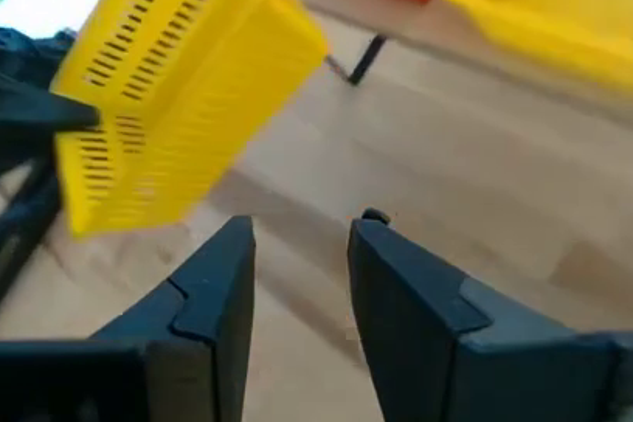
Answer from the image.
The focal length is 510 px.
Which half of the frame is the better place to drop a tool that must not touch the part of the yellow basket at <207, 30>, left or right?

Right

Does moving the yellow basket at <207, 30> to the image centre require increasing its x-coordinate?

Yes

